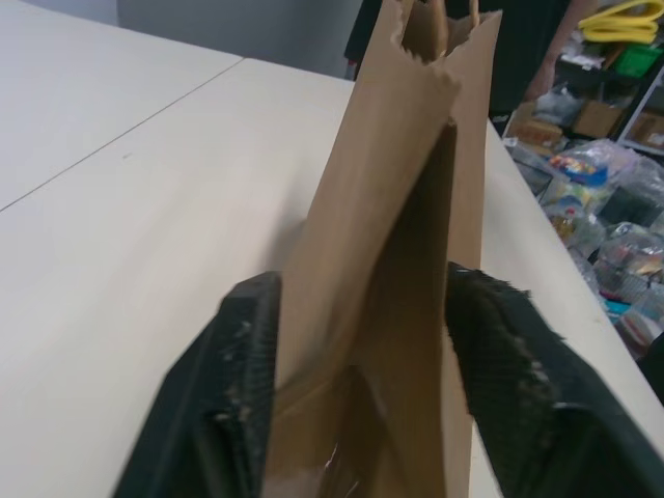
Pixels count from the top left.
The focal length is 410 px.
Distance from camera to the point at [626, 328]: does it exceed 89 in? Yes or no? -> no
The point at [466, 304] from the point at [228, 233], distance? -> 8.5 in
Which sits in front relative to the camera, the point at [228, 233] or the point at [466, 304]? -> the point at [466, 304]
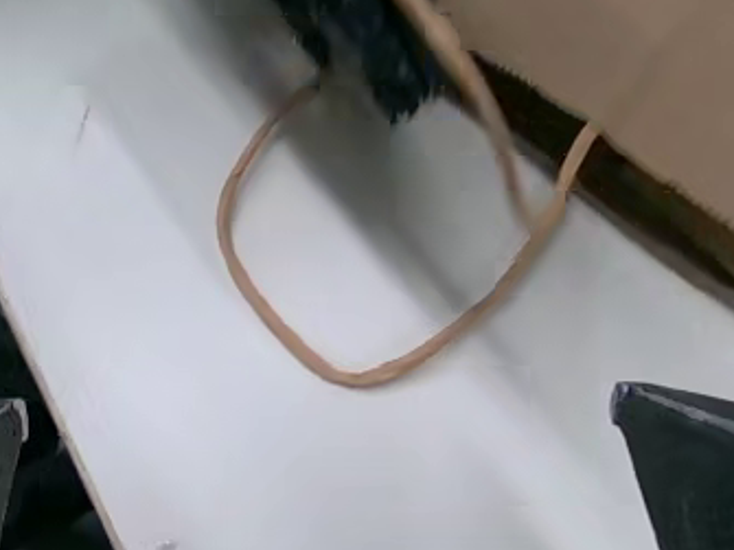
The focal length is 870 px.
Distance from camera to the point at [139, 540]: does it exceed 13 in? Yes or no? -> no
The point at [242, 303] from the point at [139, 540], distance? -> 2.7 in
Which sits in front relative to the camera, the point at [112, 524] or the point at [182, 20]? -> the point at [112, 524]
